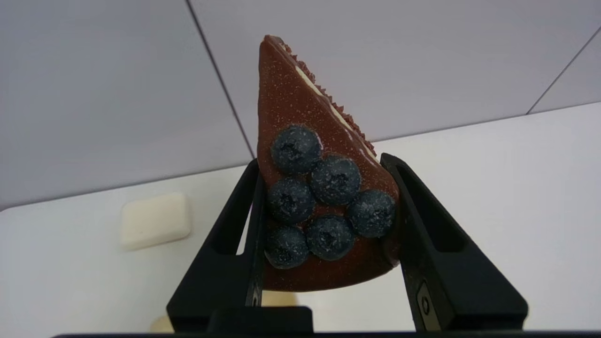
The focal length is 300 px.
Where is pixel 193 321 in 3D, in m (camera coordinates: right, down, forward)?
(-0.025, 0.035, 0.070)

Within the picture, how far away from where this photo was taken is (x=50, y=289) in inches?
15.17

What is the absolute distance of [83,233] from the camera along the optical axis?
41.9 centimetres

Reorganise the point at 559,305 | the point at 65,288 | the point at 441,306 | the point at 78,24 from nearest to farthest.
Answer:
the point at 441,306
the point at 78,24
the point at 559,305
the point at 65,288

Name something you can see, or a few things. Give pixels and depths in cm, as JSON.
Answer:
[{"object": "small triangular toy cake slice", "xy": [319, 196], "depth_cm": 10.8}]

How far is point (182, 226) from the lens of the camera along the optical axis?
0.389 m

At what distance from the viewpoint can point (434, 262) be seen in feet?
0.268

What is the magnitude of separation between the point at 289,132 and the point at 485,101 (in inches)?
15.32

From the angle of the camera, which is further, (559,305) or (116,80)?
(559,305)

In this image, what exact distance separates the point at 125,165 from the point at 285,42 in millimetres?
277

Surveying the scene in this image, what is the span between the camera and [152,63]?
0.271 meters

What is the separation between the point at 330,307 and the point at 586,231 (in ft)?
1.048

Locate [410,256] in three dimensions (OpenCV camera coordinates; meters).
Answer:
(0.036, 0.028, 0.099)

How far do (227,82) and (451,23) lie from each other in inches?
8.72

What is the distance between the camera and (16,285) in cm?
39.2

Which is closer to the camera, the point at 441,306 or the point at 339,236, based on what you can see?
the point at 441,306

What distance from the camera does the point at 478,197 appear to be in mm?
394

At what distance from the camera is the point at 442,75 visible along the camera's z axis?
0.341 m
